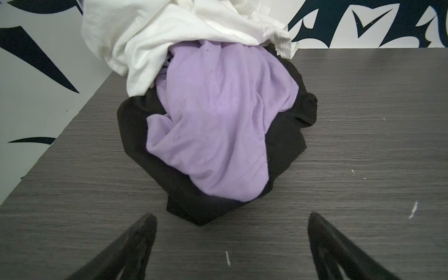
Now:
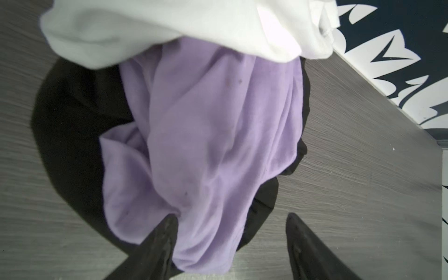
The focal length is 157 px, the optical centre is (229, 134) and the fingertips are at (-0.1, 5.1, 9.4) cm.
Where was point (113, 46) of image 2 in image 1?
[149, 69]
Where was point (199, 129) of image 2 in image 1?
[190, 85]
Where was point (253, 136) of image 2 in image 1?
[232, 78]
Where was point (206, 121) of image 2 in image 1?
[194, 78]
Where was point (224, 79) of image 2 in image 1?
[199, 54]
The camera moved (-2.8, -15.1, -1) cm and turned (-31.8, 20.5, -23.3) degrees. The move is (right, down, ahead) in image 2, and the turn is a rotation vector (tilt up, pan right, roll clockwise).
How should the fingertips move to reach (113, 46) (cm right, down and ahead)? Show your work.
Match in image 1: (149, 69)
Lens distortion: small
Without the rotation = (149, 69) rotated by (31.8, -20.5, 23.3) degrees = (45, -276)
Disparity in y = -276 − 46 = -322 px
Pixels from centre = -276 − 134 = -410 px
Depth = (focal length × move down − pixels from centre × move ahead) ÷ disparity = (157 × (-15.1) − (-410) × (-1)) ÷ (-322) = (-2370.7 − 410) ÷ (-322) = -2780.7 ÷ (-322) = 8.6 cm
Right of the camera ≈ -6.4 cm
Down from the camera ≈ -4.5 cm
From the fingertips = (right, down, depth) − fingertips = (-6.4, -4.5, 8.6) − (-0.1, 5.1, 9.4) = (-6.3, -9.6, -0.8) cm
Between the fingers? no
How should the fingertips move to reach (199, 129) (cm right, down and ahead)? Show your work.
Match in image 1: (190, 85)
Lens distortion: small
Without the rotation = (190, 85) rotated by (31.8, -20.5, 23.3) degrees = (148, -117)
Disparity in y = -117 − 129 = -246 px
Pixels from centre = -117 − 134 = -251 px
Depth = (focal length × move down − pixels from centre × move ahead) ÷ disparity = (157 × (-15.1) − (-251) × (-1)) ÷ (-246) = (-2370.7 − 251) ÷ (-246) = -2621.7 ÷ (-246) = 10.7 cm
Right of the camera = (x − centre x) × depth ÷ focal length = (199 − 229) × 10.7 ÷ 157 = -2.0 cm
Down from the camera = (y − centre y) × depth ÷ focal length = (129 − 134) × 10.7 ÷ 157 = -0.3 cm
From the fingertips = (right, down, depth) − fingertips = (-2.0, -0.3, 10.7) − (-0.1, 5.1, 9.4) = (-1.9, -5.4, 1.3) cm
Between the fingers? no
